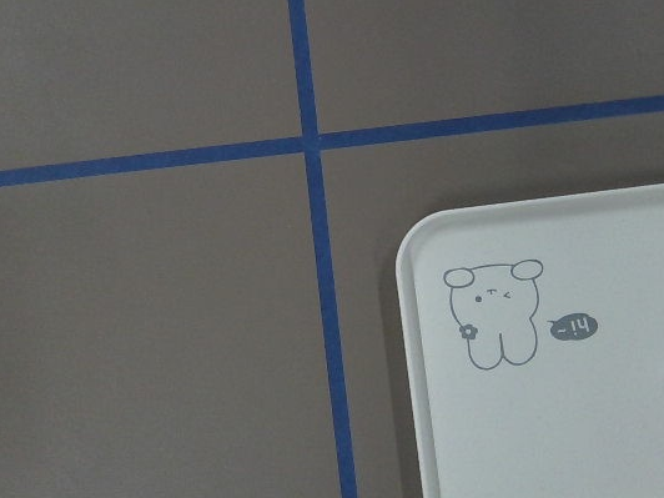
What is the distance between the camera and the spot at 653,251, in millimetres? It's 349 mm away.
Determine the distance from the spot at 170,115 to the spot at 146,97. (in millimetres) Around 18 mm, point to point.
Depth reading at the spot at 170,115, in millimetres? Roughly 359 mm from the viewpoint.
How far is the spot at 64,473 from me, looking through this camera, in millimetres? About 363 mm from the camera.
